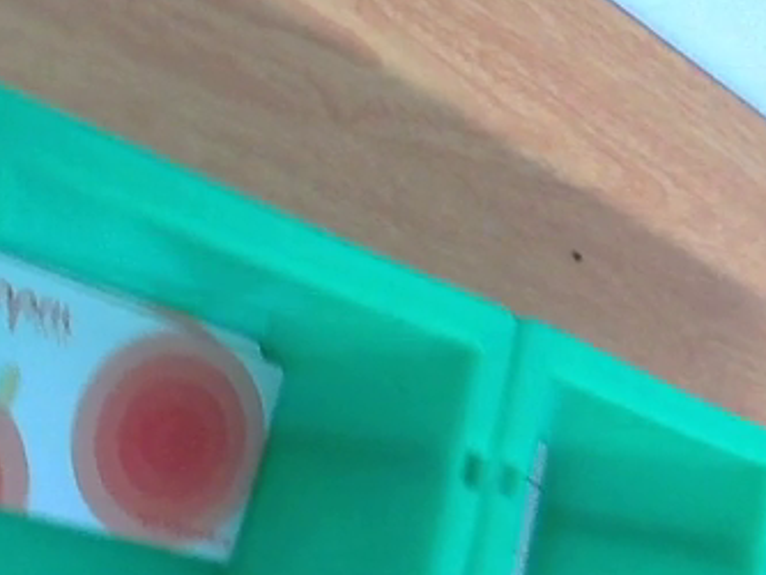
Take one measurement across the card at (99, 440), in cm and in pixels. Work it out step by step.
True size ~ 5.6 cm
Endpoints: (75, 526), (138, 302)
Size in pixels = sqrt((138 - 75)**2 + (526 - 302)**2) = 233 px
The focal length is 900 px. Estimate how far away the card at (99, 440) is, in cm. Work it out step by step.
Distance from the camera = focal length * true size / size in pixels = 900 * 5.6 / 233 = 21.6 cm
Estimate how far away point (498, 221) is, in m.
0.298
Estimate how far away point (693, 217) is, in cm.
35.7
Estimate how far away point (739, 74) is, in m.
0.360
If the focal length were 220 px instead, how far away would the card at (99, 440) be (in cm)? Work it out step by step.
Distance from the camera = focal length * true size / size in pixels = 220 * 5.6 / 233 = 5.3 cm
